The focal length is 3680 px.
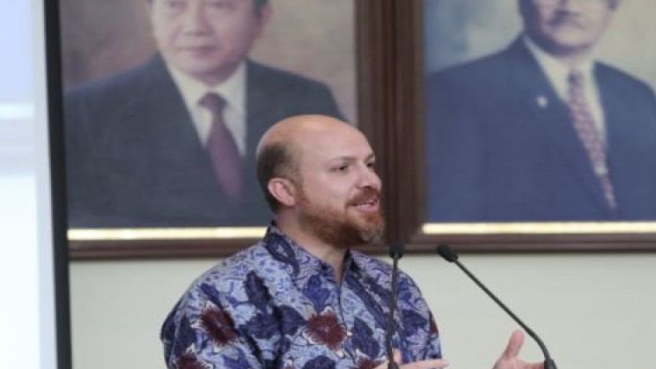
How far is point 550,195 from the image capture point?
33.5 feet

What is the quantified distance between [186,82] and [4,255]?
257 centimetres

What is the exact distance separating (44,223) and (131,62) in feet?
8.03

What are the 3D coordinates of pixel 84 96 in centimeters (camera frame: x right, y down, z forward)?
(-65, -23, 979)

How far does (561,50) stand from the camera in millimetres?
10226

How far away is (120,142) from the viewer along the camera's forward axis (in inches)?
387

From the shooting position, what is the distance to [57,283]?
7368mm

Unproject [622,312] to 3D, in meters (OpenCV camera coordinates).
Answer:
(0.84, 0.36, 10.42)

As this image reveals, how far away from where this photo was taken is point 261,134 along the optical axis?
9.93 m

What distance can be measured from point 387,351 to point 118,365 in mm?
4300

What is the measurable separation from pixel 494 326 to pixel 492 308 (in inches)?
2.1

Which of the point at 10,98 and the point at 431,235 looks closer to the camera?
the point at 10,98

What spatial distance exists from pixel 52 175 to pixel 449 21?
285 cm

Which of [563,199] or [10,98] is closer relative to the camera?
[10,98]

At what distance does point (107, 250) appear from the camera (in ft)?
32.2

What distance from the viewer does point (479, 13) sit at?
33.2 ft

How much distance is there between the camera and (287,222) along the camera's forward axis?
7.01 m

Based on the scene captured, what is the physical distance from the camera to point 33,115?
24.6 ft

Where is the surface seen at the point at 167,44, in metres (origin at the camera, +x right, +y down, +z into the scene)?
(-0.43, -0.37, 9.82)

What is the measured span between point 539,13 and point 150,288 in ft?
4.35
